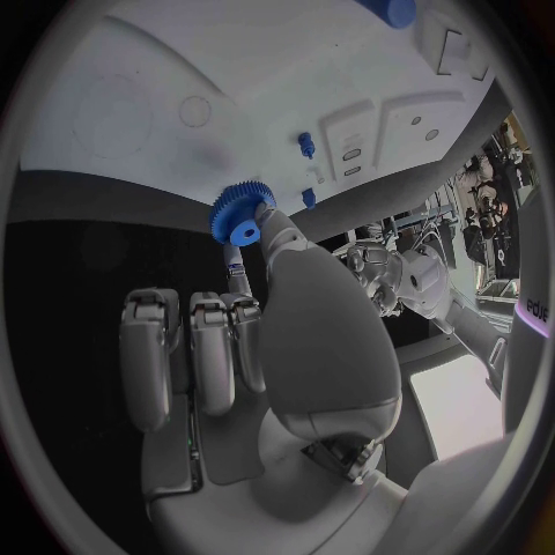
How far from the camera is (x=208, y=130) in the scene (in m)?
0.096

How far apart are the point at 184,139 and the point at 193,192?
74mm

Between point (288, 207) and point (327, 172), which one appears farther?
point (288, 207)

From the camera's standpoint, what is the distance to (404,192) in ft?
0.989

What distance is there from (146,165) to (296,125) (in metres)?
0.139

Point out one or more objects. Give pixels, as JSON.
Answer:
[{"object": "gear", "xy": [237, 213]}, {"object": "board", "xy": [175, 69]}]

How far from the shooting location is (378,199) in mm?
329

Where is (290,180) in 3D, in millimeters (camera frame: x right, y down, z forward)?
(24, -106, 199)

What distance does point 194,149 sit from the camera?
0.109 meters

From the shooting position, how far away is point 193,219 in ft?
0.747

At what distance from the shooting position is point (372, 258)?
0.226 meters

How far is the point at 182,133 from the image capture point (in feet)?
0.293

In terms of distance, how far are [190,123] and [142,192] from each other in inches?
3.74

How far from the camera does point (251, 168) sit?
0.515 ft

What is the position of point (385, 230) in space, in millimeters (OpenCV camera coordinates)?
(1044, -346, 1207)

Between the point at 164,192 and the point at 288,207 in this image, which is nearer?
the point at 164,192

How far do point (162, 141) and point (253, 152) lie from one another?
0.085m

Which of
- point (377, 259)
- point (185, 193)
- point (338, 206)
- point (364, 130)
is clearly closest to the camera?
point (364, 130)
